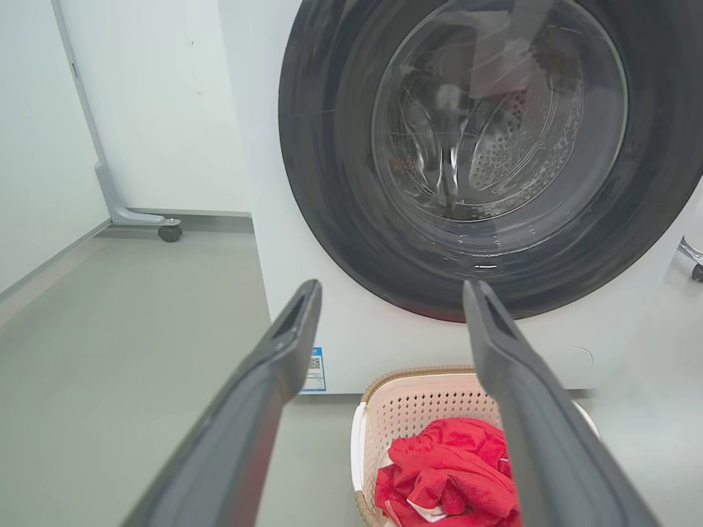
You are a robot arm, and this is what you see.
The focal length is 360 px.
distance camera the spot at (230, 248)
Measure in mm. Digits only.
1225
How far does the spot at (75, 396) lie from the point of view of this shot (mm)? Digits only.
701
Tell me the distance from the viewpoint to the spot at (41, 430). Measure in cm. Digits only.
63.5
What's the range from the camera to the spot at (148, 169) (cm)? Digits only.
122.4
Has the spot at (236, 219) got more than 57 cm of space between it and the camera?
yes
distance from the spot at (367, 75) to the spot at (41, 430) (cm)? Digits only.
78.0
